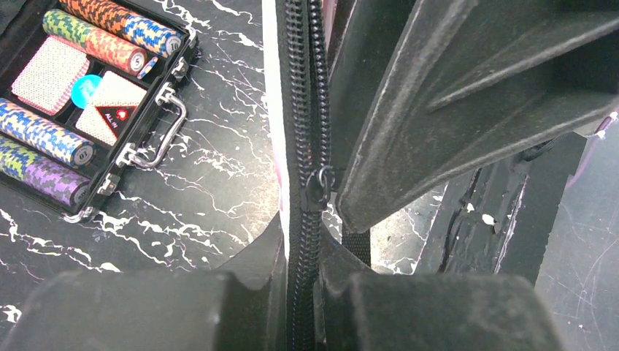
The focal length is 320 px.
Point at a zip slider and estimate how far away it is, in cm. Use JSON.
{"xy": [319, 184], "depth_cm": 8.7}
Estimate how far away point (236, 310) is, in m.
0.037
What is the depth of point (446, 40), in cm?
6.9
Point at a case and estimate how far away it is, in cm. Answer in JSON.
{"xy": [22, 34], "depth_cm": 42.9}
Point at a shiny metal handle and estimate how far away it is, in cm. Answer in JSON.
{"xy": [166, 96], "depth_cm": 42.2}
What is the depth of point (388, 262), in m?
0.421
